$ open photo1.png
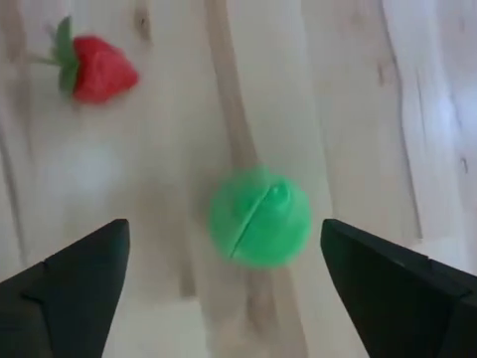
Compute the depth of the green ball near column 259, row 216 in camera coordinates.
15.5 centimetres
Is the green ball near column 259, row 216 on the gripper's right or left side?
Right
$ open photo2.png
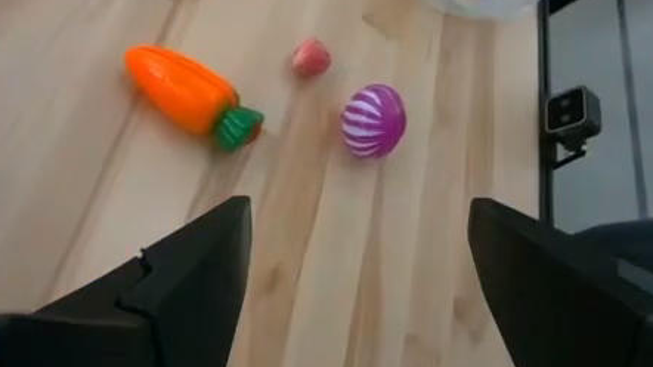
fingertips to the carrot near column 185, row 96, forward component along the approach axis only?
19.3 centimetres
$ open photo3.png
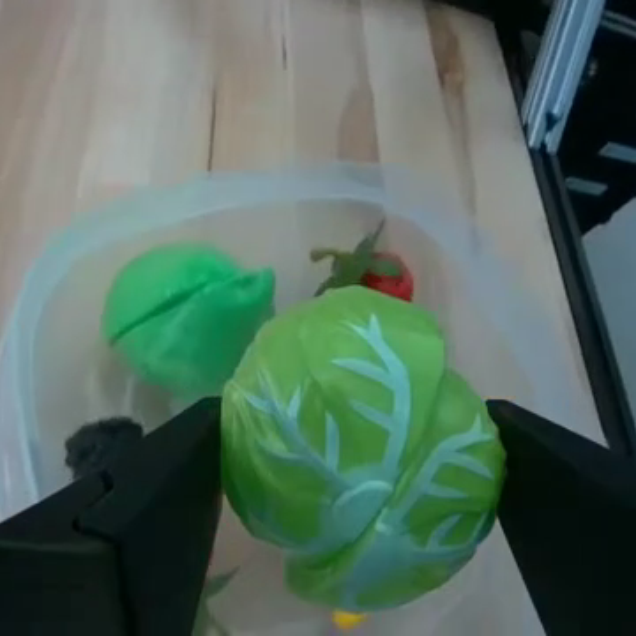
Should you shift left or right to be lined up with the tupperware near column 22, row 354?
Left
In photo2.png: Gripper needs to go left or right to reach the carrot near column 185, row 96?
Left
